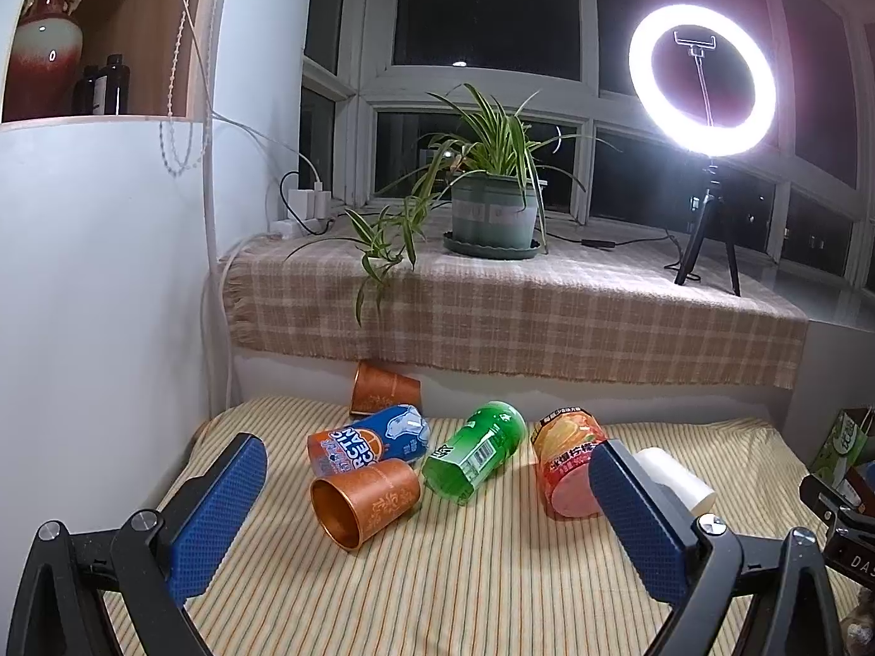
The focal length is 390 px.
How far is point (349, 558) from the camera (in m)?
0.302
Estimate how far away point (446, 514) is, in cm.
35.8
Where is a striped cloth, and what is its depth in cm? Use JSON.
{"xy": [501, 610], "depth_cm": 25.6}
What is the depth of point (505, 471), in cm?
41.8
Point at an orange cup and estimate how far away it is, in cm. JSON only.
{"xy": [353, 504], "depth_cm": 28.9}
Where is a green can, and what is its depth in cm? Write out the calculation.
Pixel: (490, 436)
Opposite edges: (455, 432), (494, 469)
Span in pixels = √((494 − 455)² + (469 − 432)²) = 54 px
True span ≈ 5.5 cm
Depth = focal length × true span ÷ span in pixels = 390 × 5.5 ÷ 54 = 39.7 cm
